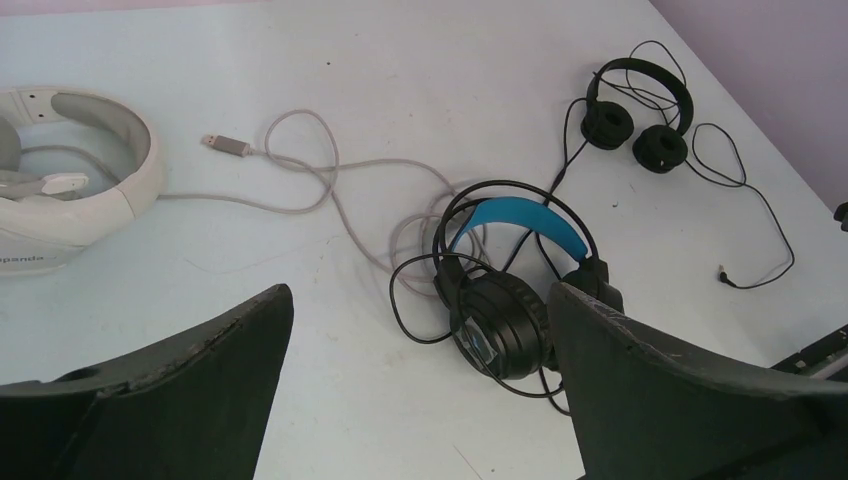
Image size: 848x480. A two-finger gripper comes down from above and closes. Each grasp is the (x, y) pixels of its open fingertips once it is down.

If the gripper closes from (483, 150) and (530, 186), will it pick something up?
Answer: No

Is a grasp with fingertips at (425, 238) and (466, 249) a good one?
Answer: Yes

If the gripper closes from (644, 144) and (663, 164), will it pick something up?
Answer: No

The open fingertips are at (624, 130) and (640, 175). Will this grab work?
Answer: No

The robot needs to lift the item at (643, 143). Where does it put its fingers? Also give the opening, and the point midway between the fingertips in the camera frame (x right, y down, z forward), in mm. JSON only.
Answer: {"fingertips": [[632, 133], [679, 174]], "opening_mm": 89, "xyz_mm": [331, -127, 619]}

